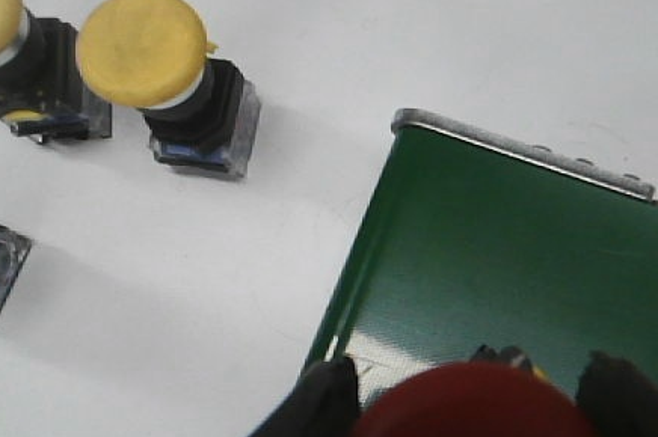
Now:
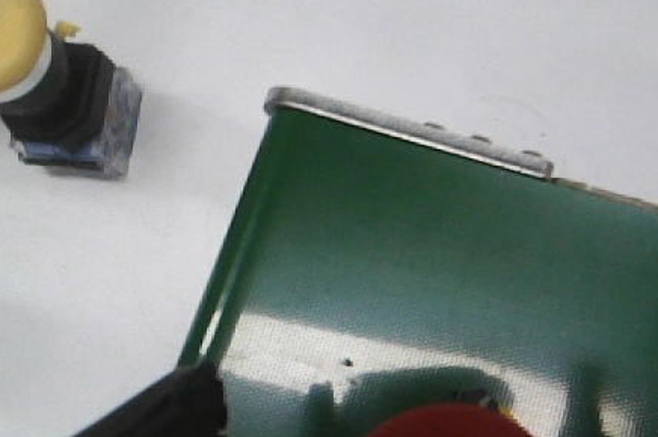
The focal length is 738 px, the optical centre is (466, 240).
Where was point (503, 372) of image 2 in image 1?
hidden
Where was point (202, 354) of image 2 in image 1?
[332, 350]
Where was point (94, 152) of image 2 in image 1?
[224, 156]
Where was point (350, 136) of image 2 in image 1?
[471, 155]
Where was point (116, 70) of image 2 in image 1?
[245, 83]
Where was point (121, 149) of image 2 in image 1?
[243, 154]
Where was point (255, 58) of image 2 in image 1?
[364, 75]
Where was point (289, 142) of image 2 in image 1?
[414, 158]
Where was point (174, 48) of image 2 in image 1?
[290, 64]
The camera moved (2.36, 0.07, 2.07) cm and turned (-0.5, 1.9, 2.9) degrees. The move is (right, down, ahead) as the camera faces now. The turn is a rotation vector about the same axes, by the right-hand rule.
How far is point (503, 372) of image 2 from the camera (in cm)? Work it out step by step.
In image 1: hidden, so can't triangulate
Depth by eye ≈ 18.6 cm
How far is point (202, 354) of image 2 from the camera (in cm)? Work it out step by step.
In image 1: (332, 350)
Lens distortion: small
Corrected for the turn = (332, 350) rotated by (0.5, -1.9, -2.9) degrees = (312, 351)
Parallax in x = 312 - 202 = 110 px
Pixels from centre = 312 - 466 = -154 px
Depth = (focal length × move right - pixels from centre × move ahead) / parallax = (738 × 2.36 - (-154) × 2.07) / 110 = (1741.68 - (-318.78)) / 110 = 2060.46 / 110 = 18.7 cm
